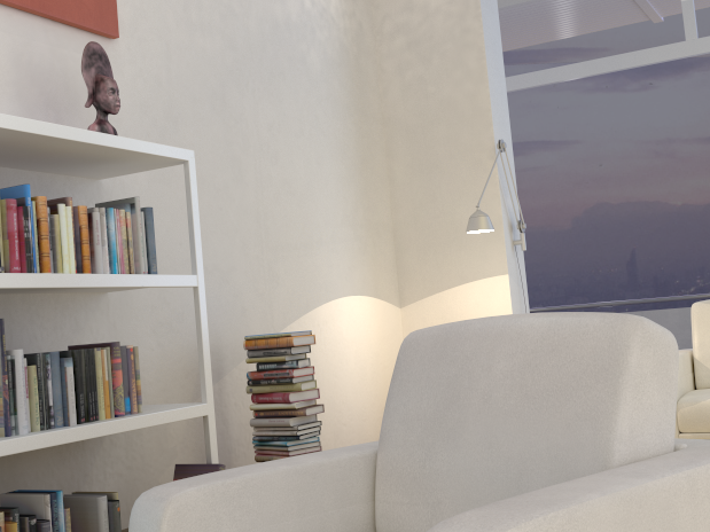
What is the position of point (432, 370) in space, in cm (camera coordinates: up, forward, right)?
(-23, 229, 17)

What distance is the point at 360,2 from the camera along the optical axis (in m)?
6.38

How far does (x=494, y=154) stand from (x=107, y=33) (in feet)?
9.32

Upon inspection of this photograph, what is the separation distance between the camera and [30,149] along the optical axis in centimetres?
320

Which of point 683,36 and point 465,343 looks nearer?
point 465,343

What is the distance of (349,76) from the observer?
6.11m

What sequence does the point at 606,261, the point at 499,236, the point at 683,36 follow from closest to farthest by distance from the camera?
the point at 499,236 < the point at 606,261 < the point at 683,36

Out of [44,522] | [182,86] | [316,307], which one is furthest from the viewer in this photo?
[316,307]

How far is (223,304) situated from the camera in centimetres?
462

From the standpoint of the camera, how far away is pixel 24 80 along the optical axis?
3.60 metres

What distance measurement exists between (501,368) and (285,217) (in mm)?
3180

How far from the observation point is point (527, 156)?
43.1 ft

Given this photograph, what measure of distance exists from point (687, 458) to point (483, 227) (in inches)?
144

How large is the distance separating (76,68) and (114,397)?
4.48 feet

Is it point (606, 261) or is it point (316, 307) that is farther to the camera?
point (606, 261)

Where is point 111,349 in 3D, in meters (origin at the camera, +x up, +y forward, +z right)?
(-0.27, 3.29, -0.80)

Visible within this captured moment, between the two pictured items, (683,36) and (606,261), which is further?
(683,36)

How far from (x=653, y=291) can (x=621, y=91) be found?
8.63 feet

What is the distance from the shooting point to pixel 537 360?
2095 millimetres

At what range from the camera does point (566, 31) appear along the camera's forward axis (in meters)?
9.95

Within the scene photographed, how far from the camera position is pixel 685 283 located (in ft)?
44.3

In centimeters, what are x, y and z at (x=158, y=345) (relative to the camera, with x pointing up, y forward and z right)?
(-33, 416, -81)

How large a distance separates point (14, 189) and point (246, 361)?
5.20 feet
